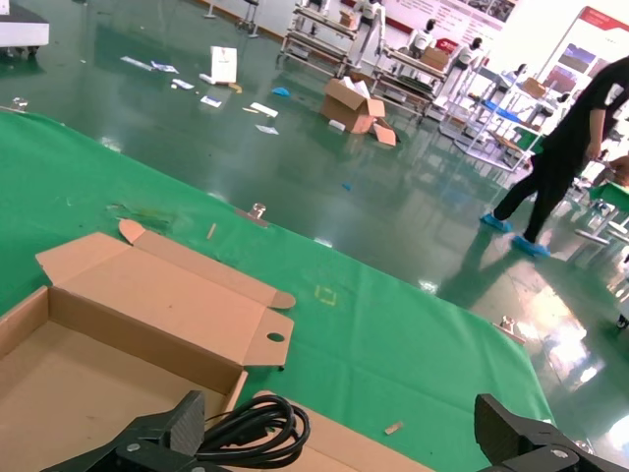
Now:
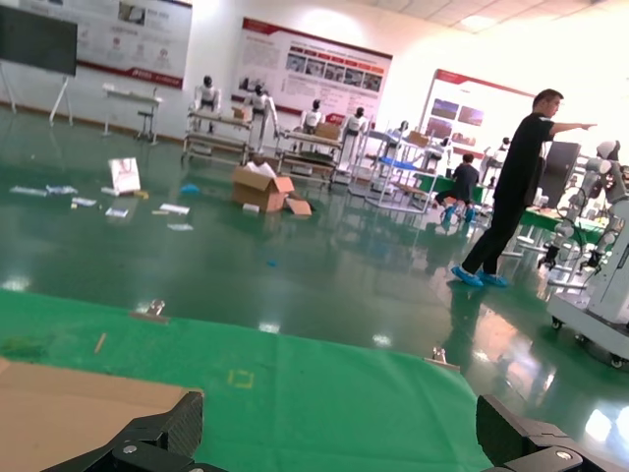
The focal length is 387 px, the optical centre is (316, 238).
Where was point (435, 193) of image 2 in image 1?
[532, 153]
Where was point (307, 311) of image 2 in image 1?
[369, 241]
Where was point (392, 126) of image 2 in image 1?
[508, 67]
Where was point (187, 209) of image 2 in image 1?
[275, 113]
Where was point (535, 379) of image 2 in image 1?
[576, 367]
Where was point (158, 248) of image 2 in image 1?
[243, 145]
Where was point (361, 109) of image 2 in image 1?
[478, 40]
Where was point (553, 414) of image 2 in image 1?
[584, 406]
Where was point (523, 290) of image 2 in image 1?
[594, 278]
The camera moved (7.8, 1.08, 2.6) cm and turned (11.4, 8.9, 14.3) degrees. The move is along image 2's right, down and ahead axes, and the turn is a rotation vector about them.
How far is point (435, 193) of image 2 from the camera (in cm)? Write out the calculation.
Match in image 1: (532, 153)
Lens distortion: small
Without the rotation = (532, 153) rotated by (-11.4, -8.9, -14.3) degrees = (438, 195)
Parallax in x = 438 - 435 = 3 px, too small to triangulate
Depth by eye: about 710.7 cm
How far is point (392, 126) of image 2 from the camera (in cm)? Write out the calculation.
Match in image 1: (508, 67)
Lens distortion: small
Without the rotation = (508, 67) rotated by (-11.4, -8.9, -14.3) degrees = (395, 129)
Parallax in x = 395 - 392 = 3 px, too small to triangulate
Depth by eye: about 763.3 cm
